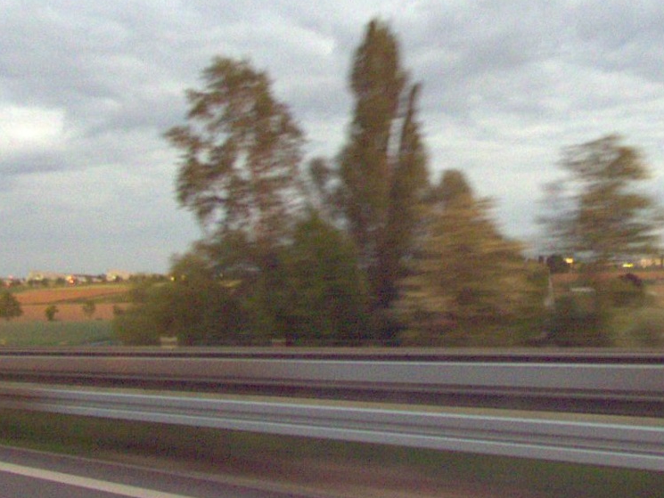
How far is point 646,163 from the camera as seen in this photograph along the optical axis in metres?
68.6

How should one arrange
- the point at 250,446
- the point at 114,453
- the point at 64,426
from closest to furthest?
the point at 250,446 < the point at 114,453 < the point at 64,426

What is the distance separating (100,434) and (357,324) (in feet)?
200

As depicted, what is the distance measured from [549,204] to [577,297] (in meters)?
10.8

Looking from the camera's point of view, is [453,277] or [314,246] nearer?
[453,277]

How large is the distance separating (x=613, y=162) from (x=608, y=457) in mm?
60663

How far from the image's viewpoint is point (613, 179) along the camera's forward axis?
62566mm

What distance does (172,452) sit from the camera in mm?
10731

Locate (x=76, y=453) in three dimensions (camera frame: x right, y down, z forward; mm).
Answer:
(-3192, 2493, 11271)

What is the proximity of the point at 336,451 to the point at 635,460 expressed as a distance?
163 inches

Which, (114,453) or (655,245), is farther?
(655,245)

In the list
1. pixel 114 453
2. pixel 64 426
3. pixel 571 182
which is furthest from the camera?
pixel 571 182

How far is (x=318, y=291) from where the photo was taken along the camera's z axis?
70.1m

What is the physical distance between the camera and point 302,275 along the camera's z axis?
73.0 metres

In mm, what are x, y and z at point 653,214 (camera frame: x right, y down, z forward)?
(22938, -2437, 62146)

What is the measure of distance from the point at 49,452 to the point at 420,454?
503 centimetres

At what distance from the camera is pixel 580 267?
63.4 m

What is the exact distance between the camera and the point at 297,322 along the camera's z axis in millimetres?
71142

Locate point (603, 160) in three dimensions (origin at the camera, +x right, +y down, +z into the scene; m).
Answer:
(20.86, -6.59, 67.37)

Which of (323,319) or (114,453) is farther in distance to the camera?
(323,319)

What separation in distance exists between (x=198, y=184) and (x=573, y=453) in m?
76.1

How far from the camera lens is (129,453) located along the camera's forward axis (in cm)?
1115

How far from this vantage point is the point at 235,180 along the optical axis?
8156 centimetres
